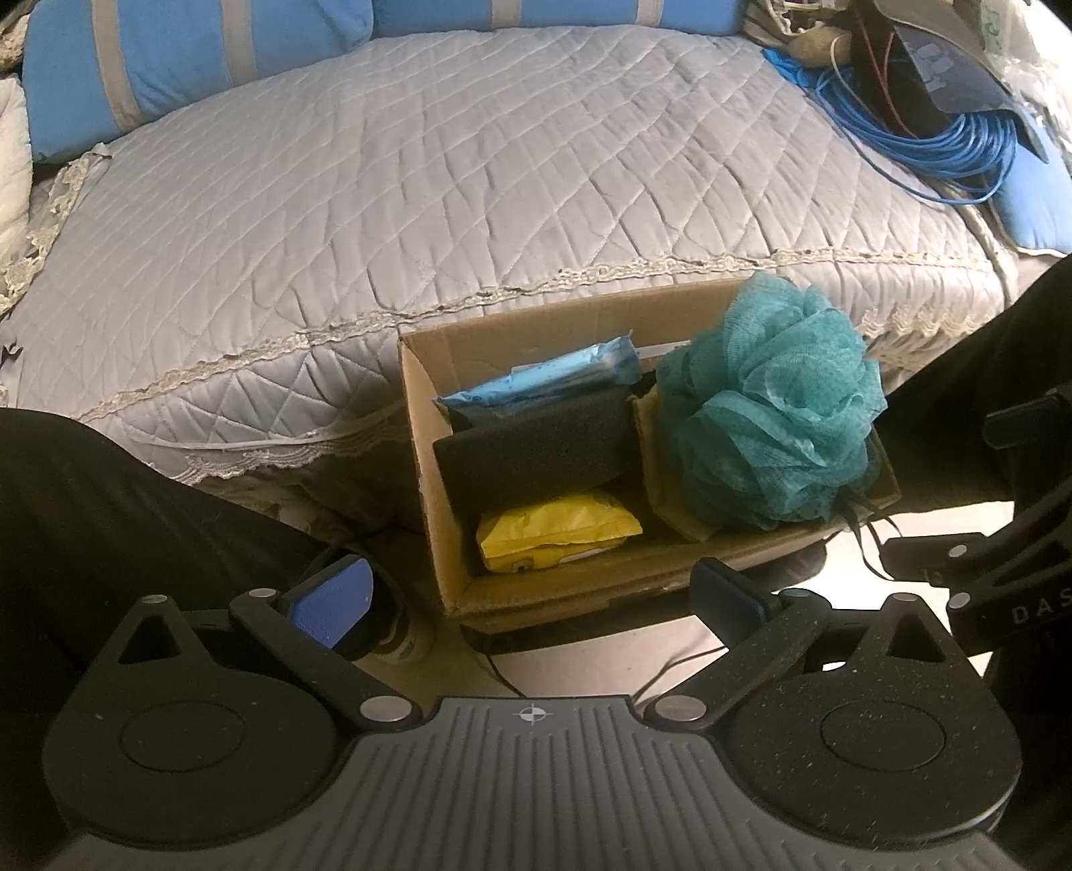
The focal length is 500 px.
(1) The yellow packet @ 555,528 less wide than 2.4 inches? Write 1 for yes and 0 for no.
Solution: 1
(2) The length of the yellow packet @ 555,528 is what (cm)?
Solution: 8.2 centimetres
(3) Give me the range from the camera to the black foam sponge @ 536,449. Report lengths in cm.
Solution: 25.2 centimetres
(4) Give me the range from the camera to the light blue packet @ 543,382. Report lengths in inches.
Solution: 11.0 inches
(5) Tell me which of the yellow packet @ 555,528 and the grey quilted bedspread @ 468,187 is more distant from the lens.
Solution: The grey quilted bedspread
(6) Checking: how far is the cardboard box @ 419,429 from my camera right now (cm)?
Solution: 25.2 centimetres
